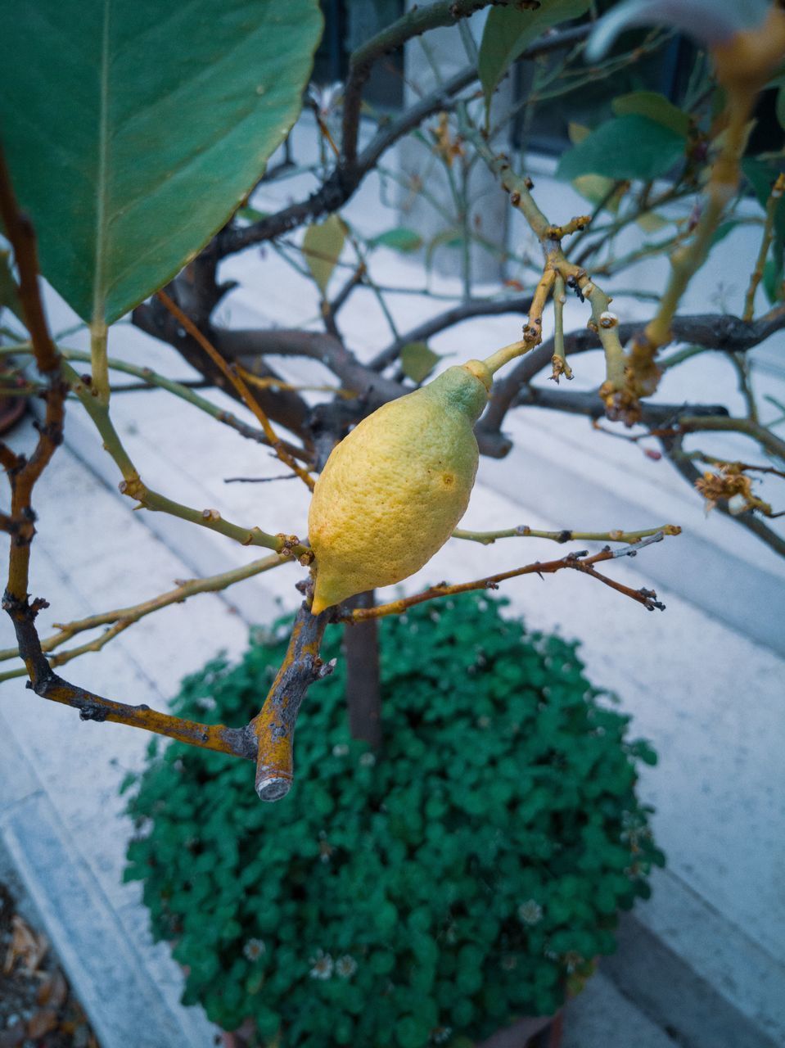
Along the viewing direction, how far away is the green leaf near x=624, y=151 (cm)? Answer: 63.3 centimeters
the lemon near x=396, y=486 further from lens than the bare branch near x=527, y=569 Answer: No
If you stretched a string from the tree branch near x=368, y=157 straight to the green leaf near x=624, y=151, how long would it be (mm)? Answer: 141 millimeters
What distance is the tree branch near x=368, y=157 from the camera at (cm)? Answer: 65.7 centimeters
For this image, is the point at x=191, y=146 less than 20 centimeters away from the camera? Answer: No
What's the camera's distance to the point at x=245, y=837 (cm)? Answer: 82.2 centimeters
